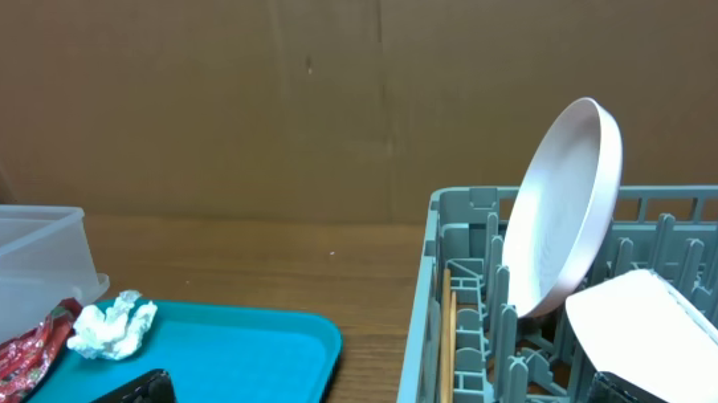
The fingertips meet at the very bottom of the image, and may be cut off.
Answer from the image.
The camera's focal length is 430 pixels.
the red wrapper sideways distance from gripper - 31.3cm left
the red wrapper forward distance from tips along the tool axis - 19.9cm
